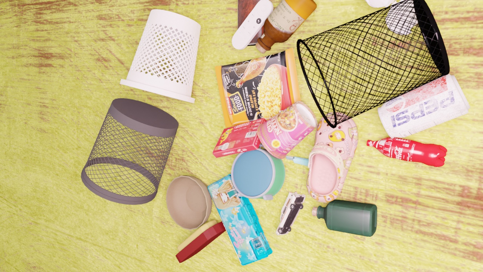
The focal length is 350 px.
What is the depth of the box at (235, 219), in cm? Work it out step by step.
Endpoints: (222, 177), (259, 260)
True size ≈ 23.5 cm
Apparent size = √((259 - 222)² + (260 - 177)²) = 91 px
Distance from the camera = focal length · true size / apparent size = 350 · 23.5 / 91 = 90.4 cm
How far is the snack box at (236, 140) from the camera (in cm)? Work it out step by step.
Endpoints: (213, 155), (265, 119)
True size ≈ 15.5 cm
Apparent size = √((265 - 213)² + (155 - 119)²) = 63 px
Distance from the camera = focal length · true size / apparent size = 350 · 15.5 / 63 = 86.1 cm
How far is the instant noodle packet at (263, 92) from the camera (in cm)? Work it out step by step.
Endpoints: (219, 96), (297, 80)
True size ≈ 19.4 cm
Apparent size = √((297 - 219)² + (96 - 80)²) = 80 px
Distance from the camera = focal length · true size / apparent size = 350 · 19.4 / 80 = 84.9 cm
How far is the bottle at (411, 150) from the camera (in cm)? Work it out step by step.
Endpoints: (366, 141), (444, 157)
True size ≈ 15.5 cm
Apparent size = √((444 - 366)² + (157 - 141)²) = 80 px
Distance from the camera = focal length · true size / apparent size = 350 · 15.5 / 80 = 67.8 cm
